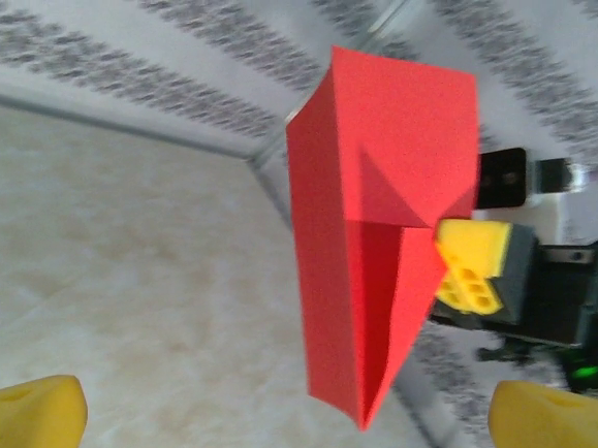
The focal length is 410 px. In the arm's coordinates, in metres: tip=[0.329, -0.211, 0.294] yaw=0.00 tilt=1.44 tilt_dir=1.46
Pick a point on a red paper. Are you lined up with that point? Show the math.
Red paper: pixel (383, 141)
Going straight down, the gripper lands: below the picture
Error right in the picture ≈ 0.034 m
Error up in the picture ≈ 0.149 m
Picture right, in the arm's axes = (cos(yaw), sin(yaw)) = (cos(0.00), sin(0.00)) = (1.000, 0.000)
Picture up, in the arm's axes = (-sin(yaw), cos(yaw)) = (0.000, 1.000)
Move = error right × picture right + error up × picture up = 0.034 × (1.000, 0.000) + 0.149 × (0.000, 1.000) = (0.034, 0.149) m
Goal = tip + move = (0.329, -0.211) + (0.034, 0.149) = (0.363, -0.062) m
Distance to move = √(0.034² + 0.149²) = 0.153 m
Lined up (within 0.02 m)? 0.153 ≥ 0.02, so no
